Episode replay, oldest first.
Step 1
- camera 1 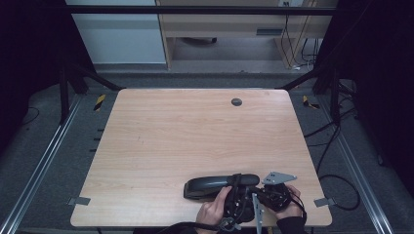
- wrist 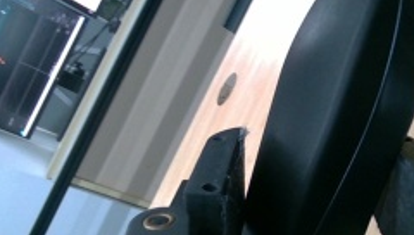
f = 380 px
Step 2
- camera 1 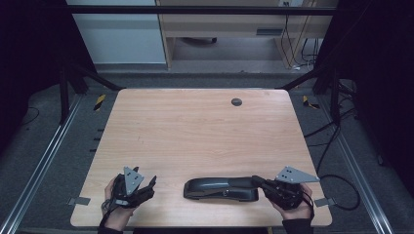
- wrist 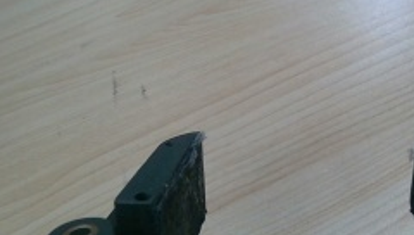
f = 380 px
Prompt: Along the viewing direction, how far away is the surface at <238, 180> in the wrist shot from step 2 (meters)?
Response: 0.20 meters

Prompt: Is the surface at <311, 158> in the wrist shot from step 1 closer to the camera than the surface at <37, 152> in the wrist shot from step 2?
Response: yep

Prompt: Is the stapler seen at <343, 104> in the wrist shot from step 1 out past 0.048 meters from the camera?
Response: yep

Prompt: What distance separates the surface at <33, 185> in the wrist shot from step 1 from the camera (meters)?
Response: 1.45 meters

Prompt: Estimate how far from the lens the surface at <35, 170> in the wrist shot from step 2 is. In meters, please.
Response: 0.26 meters

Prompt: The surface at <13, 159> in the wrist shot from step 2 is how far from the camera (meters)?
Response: 0.28 meters

